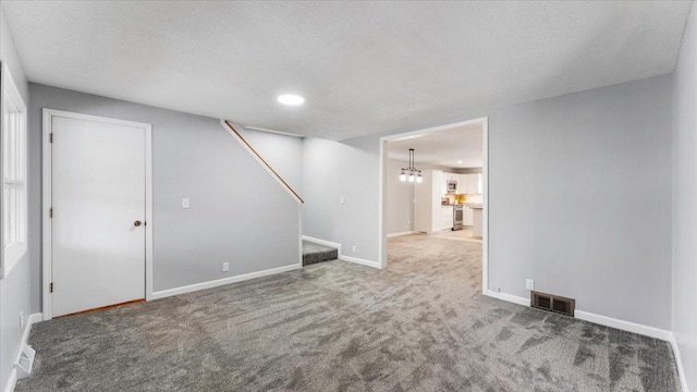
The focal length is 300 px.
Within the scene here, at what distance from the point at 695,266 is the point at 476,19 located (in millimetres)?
1865

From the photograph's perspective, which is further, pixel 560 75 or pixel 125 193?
pixel 125 193

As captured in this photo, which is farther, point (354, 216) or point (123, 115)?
point (354, 216)

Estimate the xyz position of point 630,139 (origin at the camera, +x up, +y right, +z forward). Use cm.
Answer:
(53, 266, 284)

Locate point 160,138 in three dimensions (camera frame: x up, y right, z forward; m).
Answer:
(0.71, -2.32, 3.71)

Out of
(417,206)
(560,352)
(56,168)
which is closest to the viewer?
(560,352)

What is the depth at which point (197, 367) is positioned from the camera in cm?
224

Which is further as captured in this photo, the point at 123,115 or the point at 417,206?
the point at 417,206

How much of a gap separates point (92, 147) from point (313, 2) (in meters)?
3.09

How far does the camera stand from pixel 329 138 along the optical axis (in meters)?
5.66

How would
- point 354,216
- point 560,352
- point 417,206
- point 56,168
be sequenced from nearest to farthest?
point 560,352 < point 56,168 < point 354,216 < point 417,206

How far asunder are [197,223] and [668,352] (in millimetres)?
4961

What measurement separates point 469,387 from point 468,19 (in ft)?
7.74

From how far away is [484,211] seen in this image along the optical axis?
383 cm

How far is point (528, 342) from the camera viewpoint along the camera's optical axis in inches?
102

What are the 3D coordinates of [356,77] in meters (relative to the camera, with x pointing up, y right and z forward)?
(1.07, 0.07, 2.72)

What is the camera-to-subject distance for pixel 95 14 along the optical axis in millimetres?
1817

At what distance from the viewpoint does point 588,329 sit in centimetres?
285

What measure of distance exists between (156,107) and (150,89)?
2.29ft

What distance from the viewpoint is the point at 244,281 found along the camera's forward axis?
172 inches

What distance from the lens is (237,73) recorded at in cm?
265

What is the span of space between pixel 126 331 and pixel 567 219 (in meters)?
4.52

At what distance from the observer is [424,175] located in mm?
9625
